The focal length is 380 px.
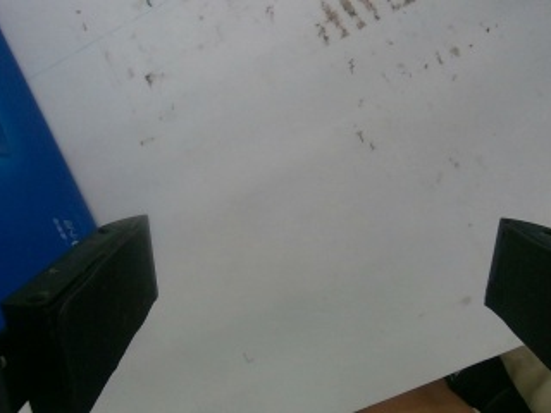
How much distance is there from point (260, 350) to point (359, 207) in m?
0.116

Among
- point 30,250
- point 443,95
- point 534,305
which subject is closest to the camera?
point 534,305

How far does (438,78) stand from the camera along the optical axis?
0.753 ft

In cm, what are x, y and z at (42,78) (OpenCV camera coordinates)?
(-16.3, -8.9, 26.2)

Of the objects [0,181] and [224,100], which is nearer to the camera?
[0,181]

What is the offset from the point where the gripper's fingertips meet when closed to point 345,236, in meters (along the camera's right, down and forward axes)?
(0.033, 0.012, 0.128)

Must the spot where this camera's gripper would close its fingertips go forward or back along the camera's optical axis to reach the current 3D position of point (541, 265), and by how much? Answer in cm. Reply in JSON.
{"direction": "back", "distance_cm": 3.7}

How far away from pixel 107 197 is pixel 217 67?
11.6 cm

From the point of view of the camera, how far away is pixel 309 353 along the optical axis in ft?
0.813

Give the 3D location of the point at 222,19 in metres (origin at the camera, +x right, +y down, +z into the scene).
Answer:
(-0.034, -0.122, 0.244)

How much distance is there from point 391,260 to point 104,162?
8.04 inches

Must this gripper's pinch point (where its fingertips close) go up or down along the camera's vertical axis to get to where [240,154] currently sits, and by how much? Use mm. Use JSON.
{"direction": "up", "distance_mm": 42}

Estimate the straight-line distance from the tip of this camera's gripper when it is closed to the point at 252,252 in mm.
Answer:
140

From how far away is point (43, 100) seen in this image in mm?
262

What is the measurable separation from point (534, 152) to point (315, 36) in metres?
0.153

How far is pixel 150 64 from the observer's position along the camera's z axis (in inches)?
9.91

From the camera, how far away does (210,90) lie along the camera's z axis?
0.812ft

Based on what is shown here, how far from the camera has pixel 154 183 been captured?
0.838ft

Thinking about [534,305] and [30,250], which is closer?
[534,305]

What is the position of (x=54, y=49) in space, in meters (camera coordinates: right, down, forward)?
(-0.153, -0.109, 0.260)

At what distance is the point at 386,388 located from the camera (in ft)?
0.797

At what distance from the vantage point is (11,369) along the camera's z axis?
0.062m

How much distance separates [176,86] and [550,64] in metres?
0.234

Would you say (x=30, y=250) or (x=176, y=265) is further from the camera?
(x=176, y=265)

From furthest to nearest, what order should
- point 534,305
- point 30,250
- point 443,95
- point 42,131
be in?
point 42,131 > point 443,95 > point 30,250 > point 534,305

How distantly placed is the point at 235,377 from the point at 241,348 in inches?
0.84

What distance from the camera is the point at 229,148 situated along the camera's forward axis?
24.8cm
